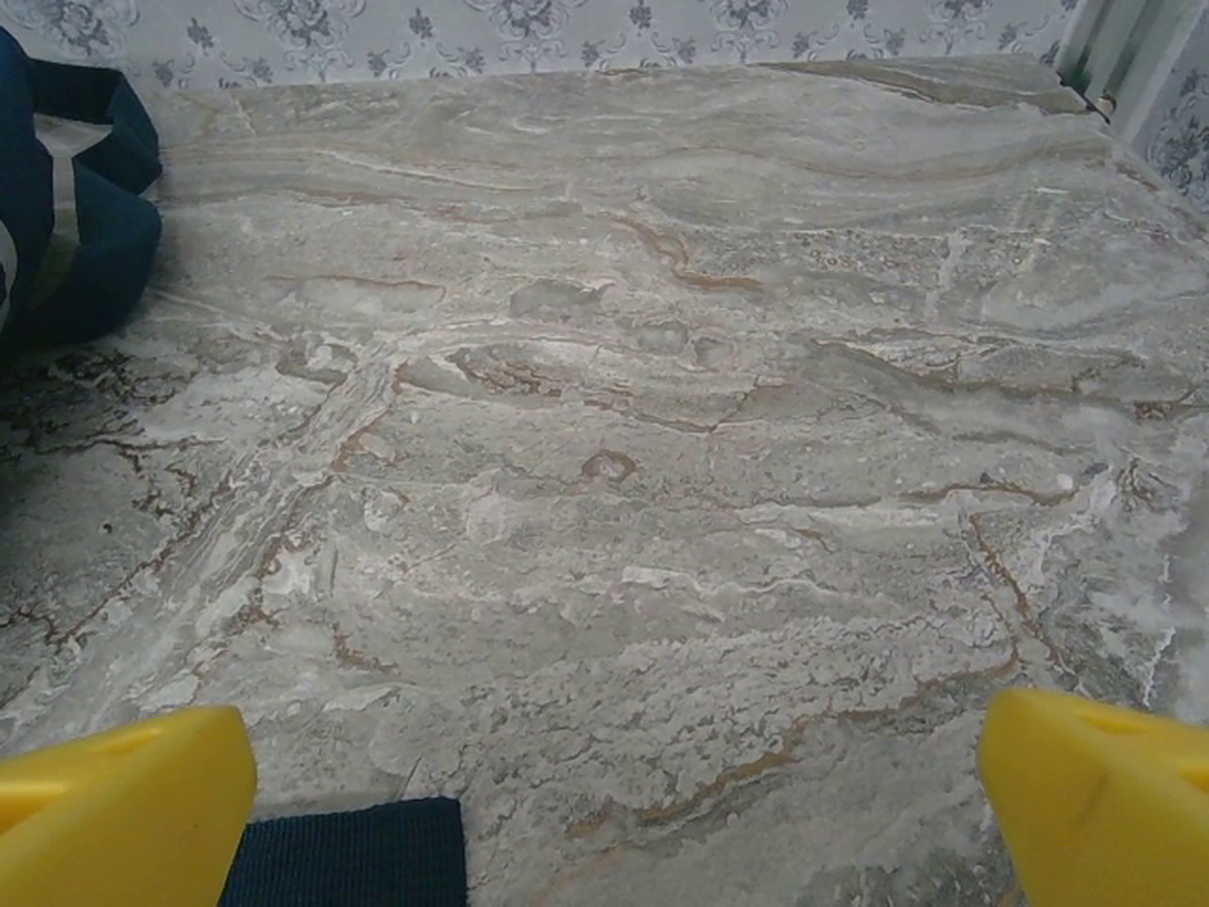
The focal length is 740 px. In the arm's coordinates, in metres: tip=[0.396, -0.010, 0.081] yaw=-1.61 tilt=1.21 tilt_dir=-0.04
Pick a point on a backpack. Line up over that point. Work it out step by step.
Backpack: pixel (95, 293)
Going straight down, the gripper lands at: (619, 867)
Offset right in the image ≈ -0.163 m
Offset up in the image ≈ 0.158 m
Image right, in the arm's axes = (cos(yaw), sin(yaw)) = (cos(-1.61), sin(-1.61)) = (-0.039, -0.999)
Image up, in the arm's axes = (-sin(yaw), cos(yaw)) = (0.999, -0.039)
Move = offset right · image right + offset up · image up = -0.163 · (-0.039, -0.999) + 0.158 · (0.999, -0.039) = (0.164, 0.157) m
Goal = tip + move = (0.396, -0.010) + (0.164, 0.157) = (0.560, 0.147) m
Length of the move = √(0.164² + 0.157²) = 0.227 m
Lined up before moving (within 0.02 m)? 0.227 ≥ 0.02, so no
